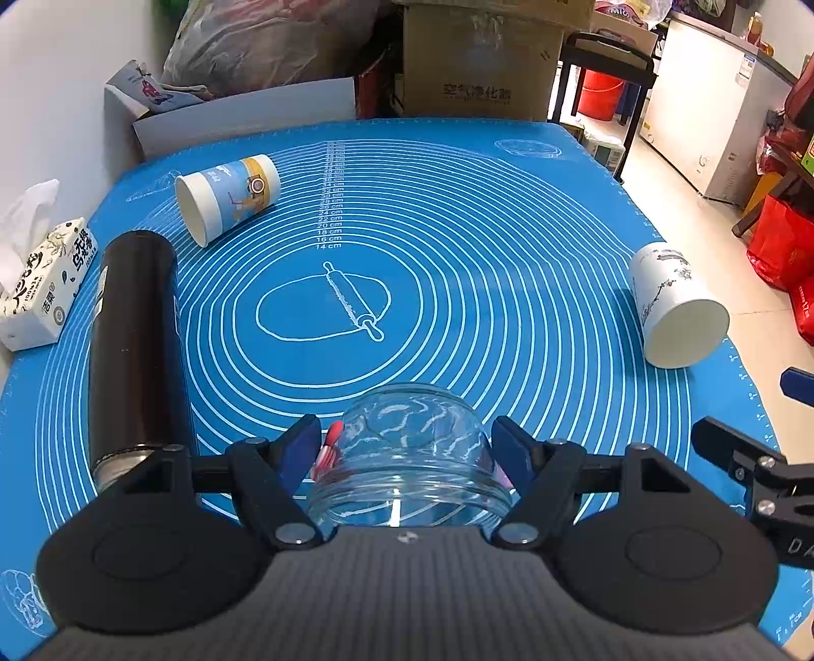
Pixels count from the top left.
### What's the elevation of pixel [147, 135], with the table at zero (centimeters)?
3.7 cm

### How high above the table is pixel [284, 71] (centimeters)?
8.3 cm

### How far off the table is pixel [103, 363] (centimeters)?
6.3 cm

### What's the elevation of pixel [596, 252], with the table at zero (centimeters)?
0.0 cm

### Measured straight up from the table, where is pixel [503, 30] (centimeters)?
13.8 cm

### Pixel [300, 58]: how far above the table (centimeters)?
9.7 cm

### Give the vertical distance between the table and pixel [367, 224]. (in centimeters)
0.0 cm

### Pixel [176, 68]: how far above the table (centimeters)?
12.5 cm

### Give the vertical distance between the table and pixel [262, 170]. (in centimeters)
4.6 cm

